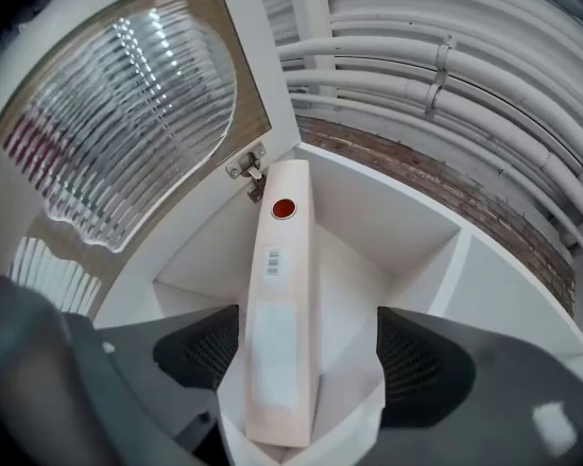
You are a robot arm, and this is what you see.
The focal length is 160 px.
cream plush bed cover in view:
No.
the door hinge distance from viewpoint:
0.214 metres.
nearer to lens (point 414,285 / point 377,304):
Point 414,285.
